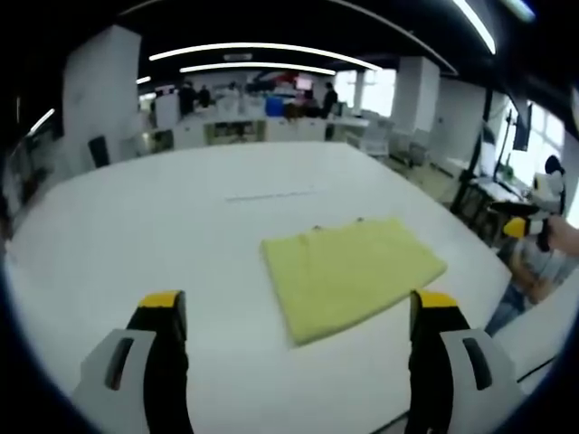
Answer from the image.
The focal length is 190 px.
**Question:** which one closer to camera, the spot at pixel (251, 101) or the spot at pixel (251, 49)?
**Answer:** The spot at pixel (251, 101).

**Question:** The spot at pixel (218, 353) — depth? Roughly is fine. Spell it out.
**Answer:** Nineteen centimetres.

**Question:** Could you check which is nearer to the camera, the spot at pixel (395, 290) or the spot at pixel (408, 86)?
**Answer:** The spot at pixel (395, 290).

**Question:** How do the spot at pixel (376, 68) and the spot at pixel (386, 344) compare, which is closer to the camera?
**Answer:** The spot at pixel (386, 344).

